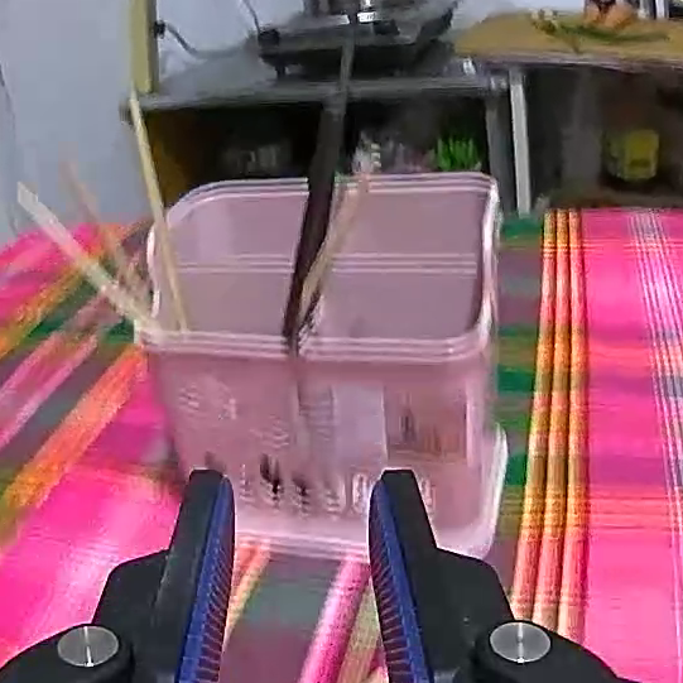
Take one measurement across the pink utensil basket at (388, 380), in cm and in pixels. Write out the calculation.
Real size ~ 14.2 cm
Opposite edges: (152, 375), (492, 363)
Size in pixels = sqrt((492 - 152)**2 + (375 - 363)**2) = 340 px
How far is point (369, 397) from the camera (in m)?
0.30
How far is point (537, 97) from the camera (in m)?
1.25
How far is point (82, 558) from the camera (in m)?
0.36
